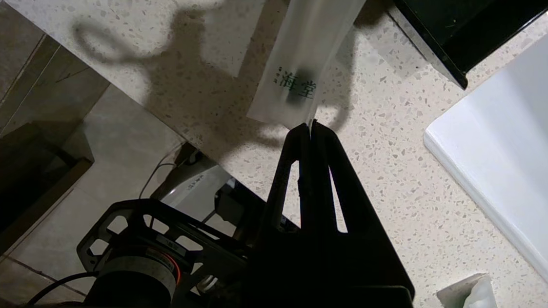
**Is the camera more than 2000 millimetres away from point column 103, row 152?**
nope

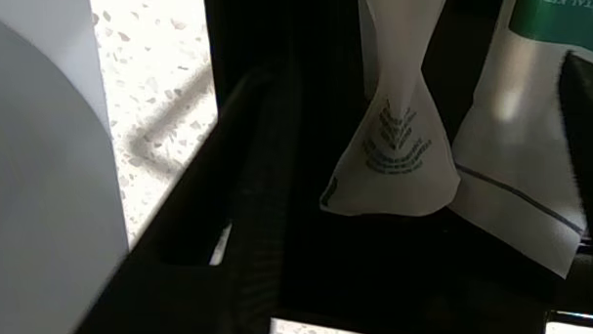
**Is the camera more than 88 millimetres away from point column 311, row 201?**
yep

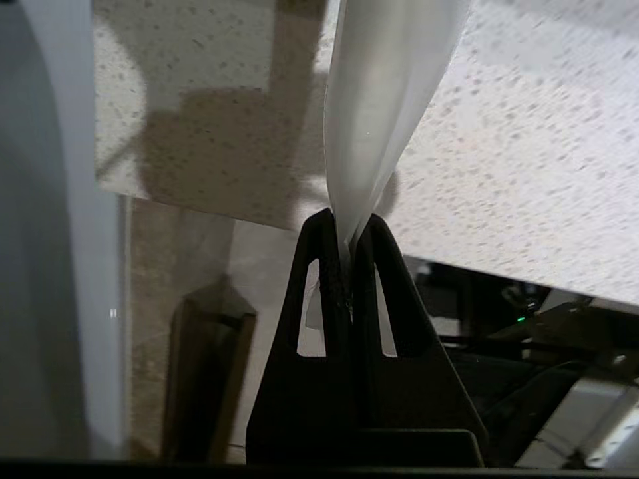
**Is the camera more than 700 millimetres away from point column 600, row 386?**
nope

